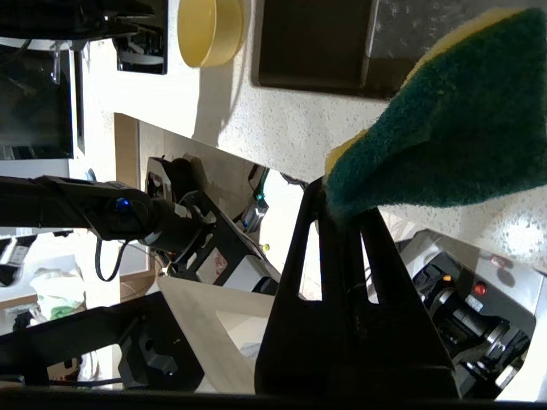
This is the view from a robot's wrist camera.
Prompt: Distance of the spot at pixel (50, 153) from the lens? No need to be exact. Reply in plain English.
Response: Approximately 1337mm.

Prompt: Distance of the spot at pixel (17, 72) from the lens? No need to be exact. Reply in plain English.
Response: Approximately 1168mm.

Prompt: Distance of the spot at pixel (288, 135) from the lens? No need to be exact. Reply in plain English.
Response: Approximately 445mm.

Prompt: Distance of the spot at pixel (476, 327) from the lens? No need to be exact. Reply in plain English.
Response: Approximately 907mm.

